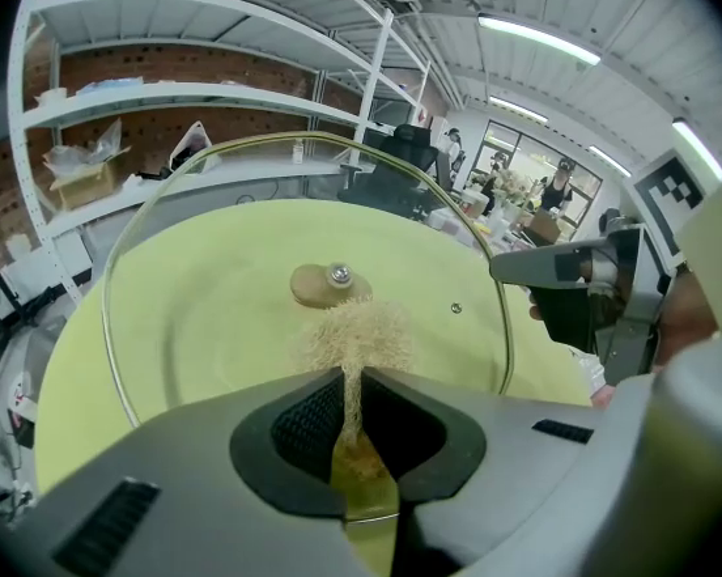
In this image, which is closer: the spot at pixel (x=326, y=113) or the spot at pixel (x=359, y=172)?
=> The spot at pixel (x=326, y=113).
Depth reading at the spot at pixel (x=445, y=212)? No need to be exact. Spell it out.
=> Eight hundred fifty-one millimetres.
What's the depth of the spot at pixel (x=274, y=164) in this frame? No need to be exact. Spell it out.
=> One thousand one hundred five millimetres.
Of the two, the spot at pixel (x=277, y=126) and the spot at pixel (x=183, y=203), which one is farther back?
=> The spot at pixel (x=277, y=126).
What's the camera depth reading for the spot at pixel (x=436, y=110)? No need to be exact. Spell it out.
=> Three thousand six hundred thirty-seven millimetres.
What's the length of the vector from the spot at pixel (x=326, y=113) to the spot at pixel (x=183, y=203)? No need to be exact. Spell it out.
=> One thousand two hundred eighteen millimetres.
